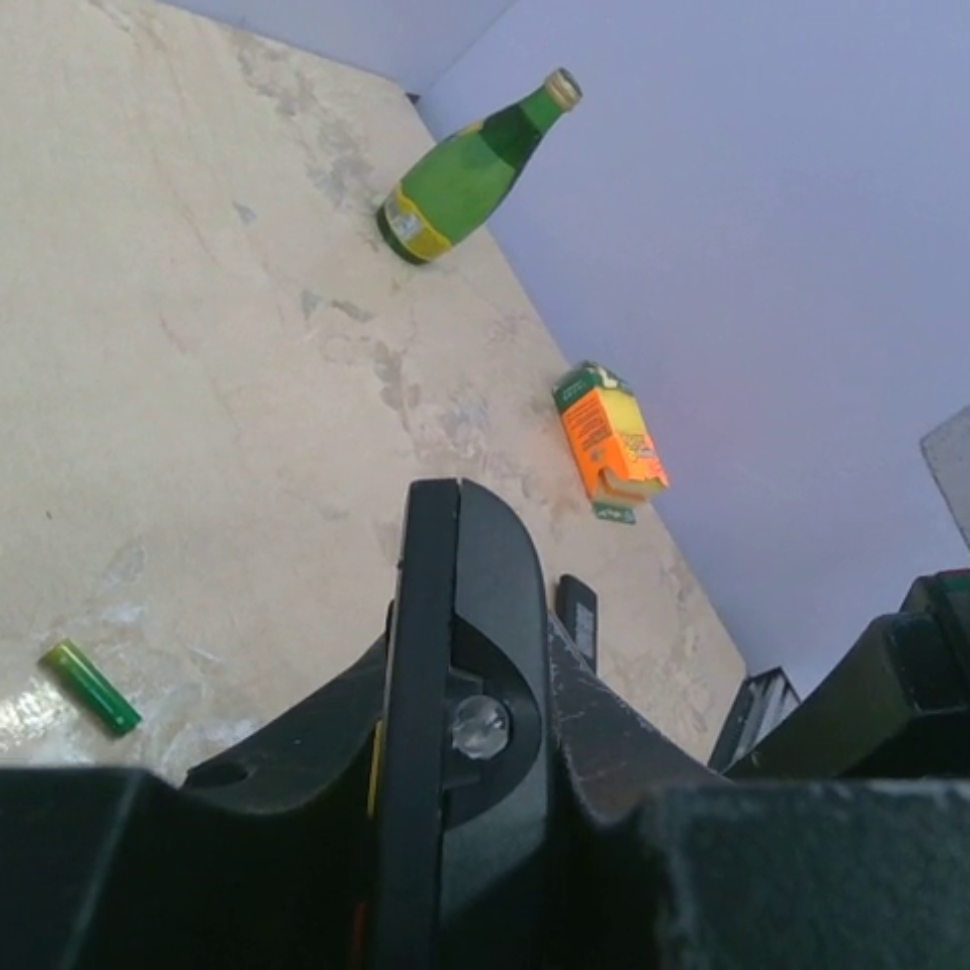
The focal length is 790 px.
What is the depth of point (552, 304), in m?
0.841
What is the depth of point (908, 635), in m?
0.142
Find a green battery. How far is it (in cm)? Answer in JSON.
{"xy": [81, 677], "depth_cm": 29.6}
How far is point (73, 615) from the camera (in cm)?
31.3
